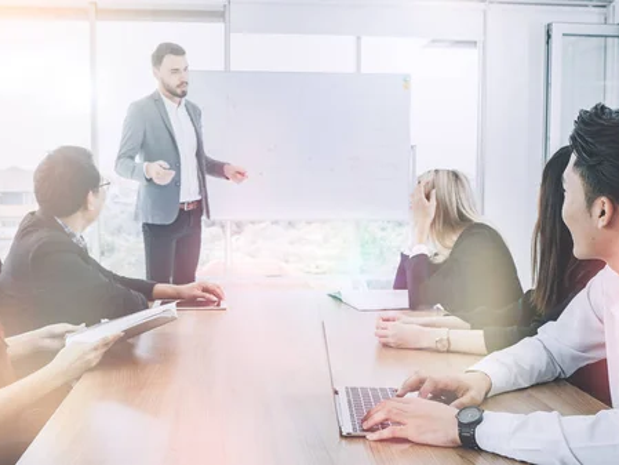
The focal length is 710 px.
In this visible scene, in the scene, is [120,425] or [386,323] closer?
[120,425]

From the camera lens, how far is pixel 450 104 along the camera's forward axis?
508 centimetres

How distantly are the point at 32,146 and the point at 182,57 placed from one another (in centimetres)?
130

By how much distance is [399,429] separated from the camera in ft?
4.06

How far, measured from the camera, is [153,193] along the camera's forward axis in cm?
460

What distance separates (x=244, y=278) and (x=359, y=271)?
833 mm

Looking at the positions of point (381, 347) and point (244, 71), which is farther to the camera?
point (244, 71)

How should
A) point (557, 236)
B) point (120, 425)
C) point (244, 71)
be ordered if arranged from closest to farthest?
point (120, 425), point (557, 236), point (244, 71)

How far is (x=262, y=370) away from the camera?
5.68ft

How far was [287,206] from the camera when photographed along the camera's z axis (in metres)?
4.83

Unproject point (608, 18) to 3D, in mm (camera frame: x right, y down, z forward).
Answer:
(2155, -1540, 5101)

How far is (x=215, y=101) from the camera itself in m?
4.72

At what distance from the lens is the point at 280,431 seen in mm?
1306

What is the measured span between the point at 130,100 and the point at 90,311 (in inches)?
105

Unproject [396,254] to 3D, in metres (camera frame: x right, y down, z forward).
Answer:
(0.63, 0.16, 5.10)

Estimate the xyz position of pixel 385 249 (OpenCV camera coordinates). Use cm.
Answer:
(55, 12, 508)

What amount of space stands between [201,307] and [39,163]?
0.78 meters

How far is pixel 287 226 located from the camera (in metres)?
4.90

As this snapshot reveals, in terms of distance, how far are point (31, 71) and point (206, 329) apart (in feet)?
11.5

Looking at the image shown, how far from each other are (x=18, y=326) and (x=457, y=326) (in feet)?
4.94

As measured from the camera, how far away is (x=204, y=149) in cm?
474

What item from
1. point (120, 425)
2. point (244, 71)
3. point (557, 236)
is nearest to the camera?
point (120, 425)

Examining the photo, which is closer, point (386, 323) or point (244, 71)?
point (386, 323)
